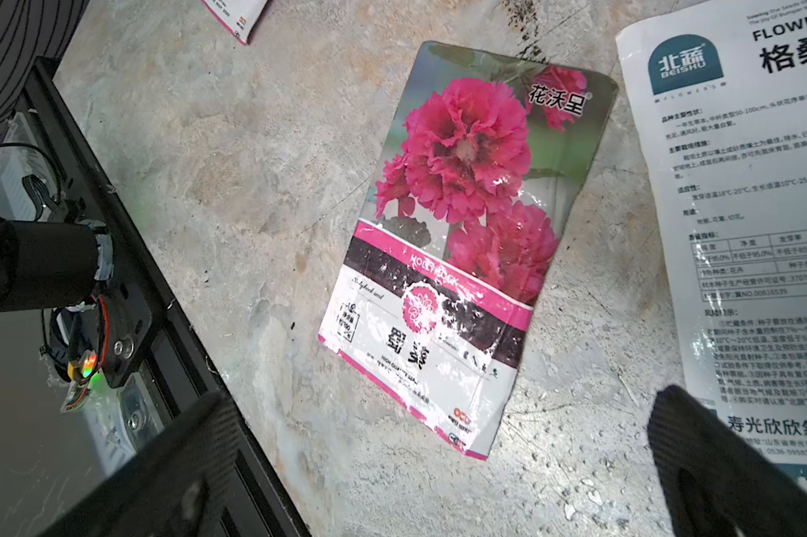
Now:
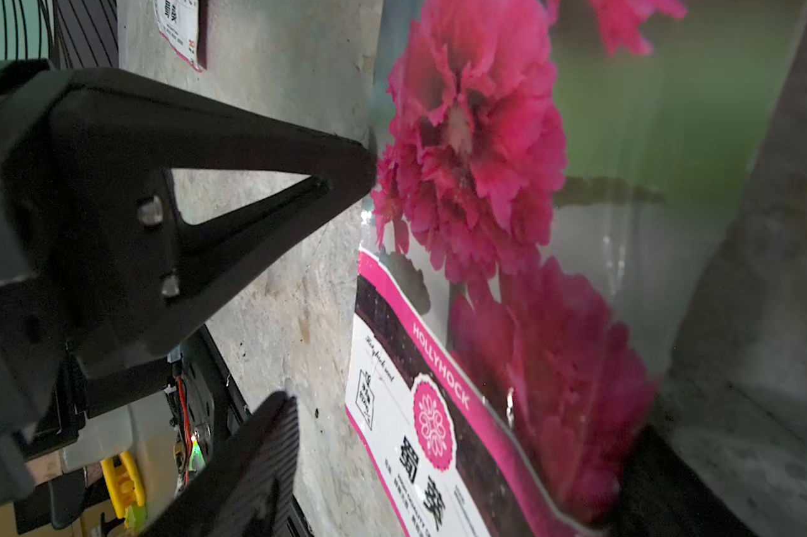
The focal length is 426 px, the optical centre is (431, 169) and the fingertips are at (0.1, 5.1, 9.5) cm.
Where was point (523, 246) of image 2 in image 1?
[502, 199]
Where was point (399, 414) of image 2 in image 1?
[387, 316]
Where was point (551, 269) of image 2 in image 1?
[517, 205]
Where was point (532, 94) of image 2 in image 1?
[515, 138]
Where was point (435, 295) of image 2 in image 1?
[435, 232]
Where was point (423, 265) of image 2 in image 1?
[426, 219]
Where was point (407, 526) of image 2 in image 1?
[389, 384]
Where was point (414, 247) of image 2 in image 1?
[419, 210]
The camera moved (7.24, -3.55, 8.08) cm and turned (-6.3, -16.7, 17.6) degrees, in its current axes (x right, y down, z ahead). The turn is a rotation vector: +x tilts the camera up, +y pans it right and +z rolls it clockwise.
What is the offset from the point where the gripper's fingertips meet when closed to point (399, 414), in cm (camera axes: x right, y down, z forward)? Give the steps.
Same point in image 1: (387, 316)
Lens distortion: small
With the camera's turn undone = (387, 316) rotated by (6.3, 16.7, -17.6) degrees = (550, 256)
Disparity in y = 256 - 414 = -158 px
Pixels from centre = 256 - 169 = 87 px
Depth = (focal length × move down - pixels from centre × move ahead) / disparity = (426 × (-3.55) - 87 × 8.08) / (-158) = (-1512.3 - 702.96) / (-158) = -2215.26 / (-158) = 14.0 cm
Right of the camera ≈ -1.1 cm
Down from the camera ≈ 7.5 cm
From the fingertips = (right, down, depth) - fingertips = (-1.1, 7.5, 14.0) - (0.1, 5.1, 9.5) = (-1.2, 2.4, 4.5) cm
Between the fingers? no
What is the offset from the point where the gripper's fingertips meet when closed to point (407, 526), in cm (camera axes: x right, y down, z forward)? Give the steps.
Same point in image 1: (389, 384)
Lens distortion: small
With the camera's turn undone = (389, 384) rotated by (6.3, 16.7, -17.6) degrees = (571, 318)
Disparity in y = 318 - 526 = -208 px
Pixels from centre = 318 - 169 = 149 px
Depth = (focal length × move down - pixels from centre × move ahead) / disparity = (426 × (-3.55) - 149 × 8.08) / (-208) = (-1512.3 - 1203.92) / (-208) = -2716.22 / (-208) = 13.1 cm
Right of the camera ≈ -0.8 cm
Down from the camera ≈ 10.3 cm
From the fingertips = (right, down, depth) - fingertips = (-0.8, 10.3, 13.1) - (0.1, 5.1, 9.5) = (-0.9, 5.2, 3.6) cm
Between the fingers? no
